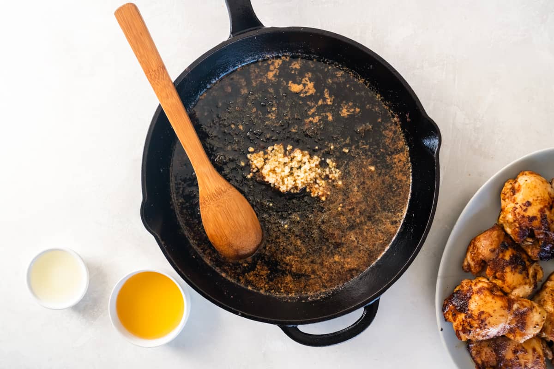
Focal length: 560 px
the bamboo spoon at (213, 186) overall length:
0.294 meters.
the bamboo spoon at (213, 186) z-depth:
0.583 meters.
the small white bowl at (133, 336) z distance from camera:
0.628 meters.
true width of the small white bowl at (133, 336):
0.087 meters.
